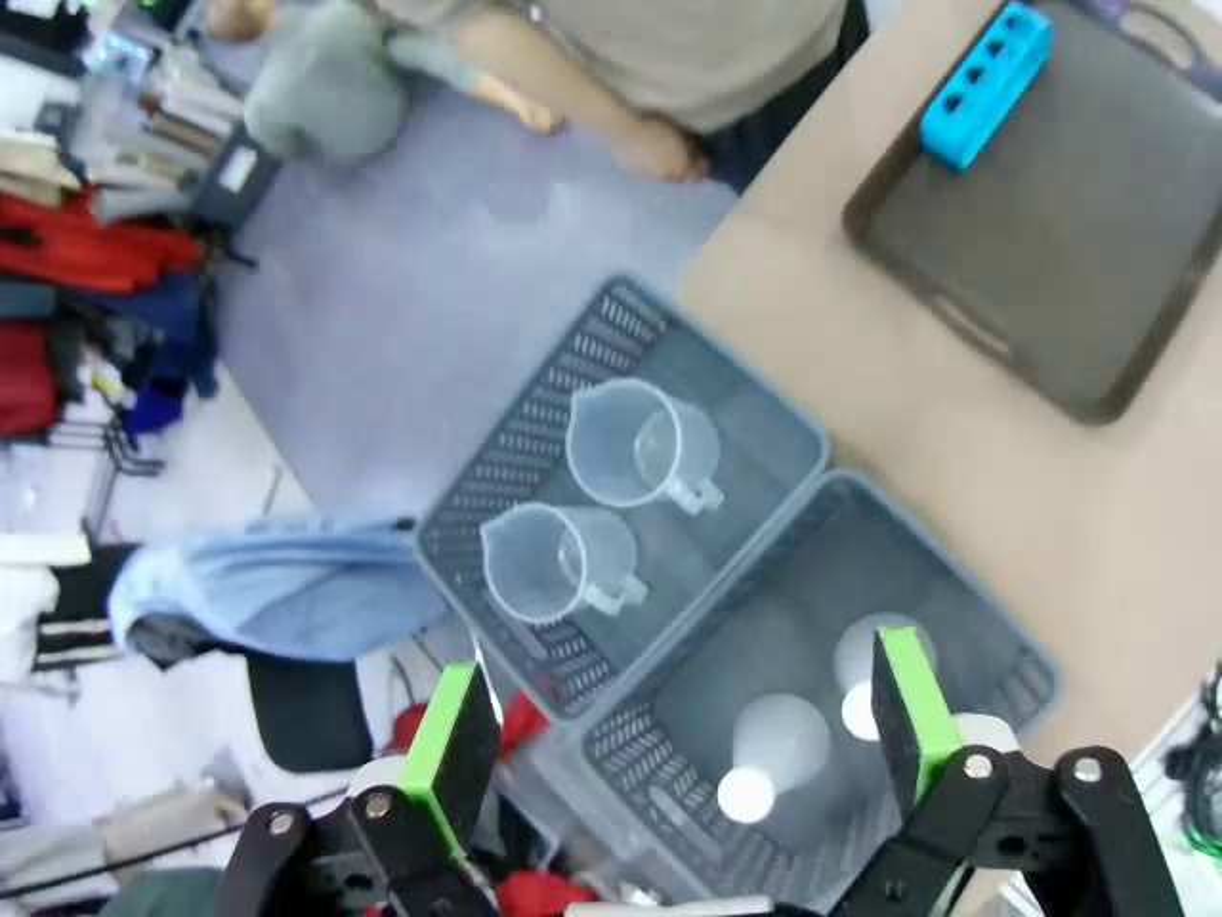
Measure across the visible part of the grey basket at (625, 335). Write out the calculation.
Physical span ≈ 32.6 cm
Edge pixels: (489, 652), (733, 357)
Span in pixels = √((733 - 489)² + (652 - 357)²) = 383 px
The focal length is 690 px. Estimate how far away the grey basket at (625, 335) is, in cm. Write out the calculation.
Depth = focal length · physical span / span in pixels = 690 · 32.6 / 383 = 58.7 cm
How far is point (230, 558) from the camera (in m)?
1.262
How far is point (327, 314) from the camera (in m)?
2.185
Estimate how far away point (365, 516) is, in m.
1.631
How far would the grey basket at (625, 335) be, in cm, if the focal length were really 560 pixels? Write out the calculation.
Depth = focal length · physical span / span in pixels = 560 · 32.6 / 383 = 47.7 cm
